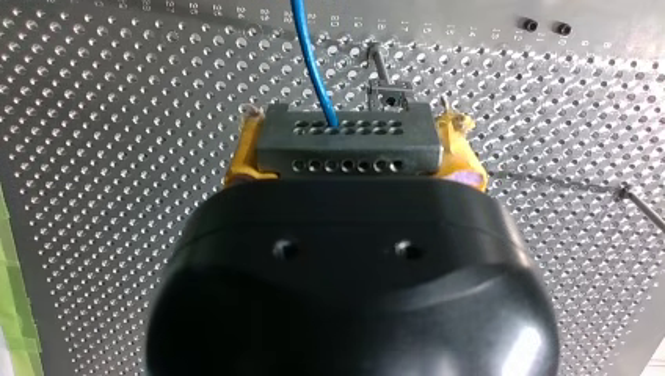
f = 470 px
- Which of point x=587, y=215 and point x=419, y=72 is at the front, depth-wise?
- point x=419, y=72
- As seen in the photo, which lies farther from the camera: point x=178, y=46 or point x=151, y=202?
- point x=151, y=202
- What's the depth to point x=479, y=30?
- about 40.9 centimetres
